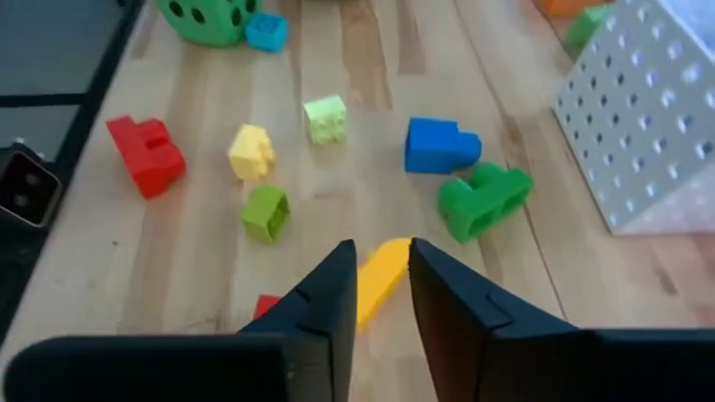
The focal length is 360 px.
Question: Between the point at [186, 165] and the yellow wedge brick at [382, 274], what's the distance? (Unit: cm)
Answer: 19.3 centimetres

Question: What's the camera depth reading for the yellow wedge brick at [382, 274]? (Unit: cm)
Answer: 22.4 centimetres

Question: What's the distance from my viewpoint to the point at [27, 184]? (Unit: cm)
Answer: 25.1 centimetres

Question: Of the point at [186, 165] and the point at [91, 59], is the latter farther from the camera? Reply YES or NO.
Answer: YES

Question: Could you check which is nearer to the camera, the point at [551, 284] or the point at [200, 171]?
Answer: the point at [551, 284]

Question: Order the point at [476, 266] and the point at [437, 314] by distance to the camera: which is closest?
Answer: the point at [437, 314]

